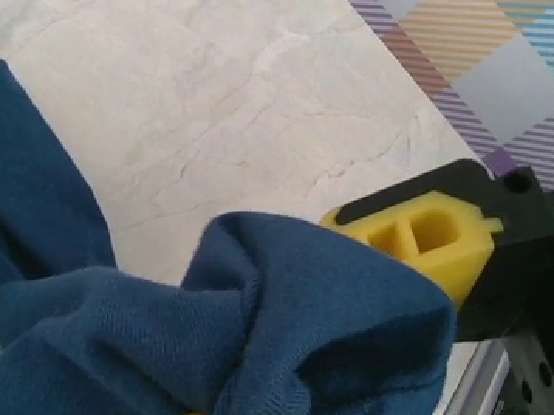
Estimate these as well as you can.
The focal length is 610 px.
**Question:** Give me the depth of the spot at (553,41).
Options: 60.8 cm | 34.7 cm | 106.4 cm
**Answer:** 60.8 cm

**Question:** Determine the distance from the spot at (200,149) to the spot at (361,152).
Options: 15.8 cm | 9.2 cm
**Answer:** 15.8 cm

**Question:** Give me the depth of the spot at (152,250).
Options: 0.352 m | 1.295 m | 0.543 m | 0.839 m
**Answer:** 0.352 m

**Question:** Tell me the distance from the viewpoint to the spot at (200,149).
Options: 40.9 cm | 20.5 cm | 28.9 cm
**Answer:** 40.9 cm

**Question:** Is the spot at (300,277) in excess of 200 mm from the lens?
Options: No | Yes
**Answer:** No

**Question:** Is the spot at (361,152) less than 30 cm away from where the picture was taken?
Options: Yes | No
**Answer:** No

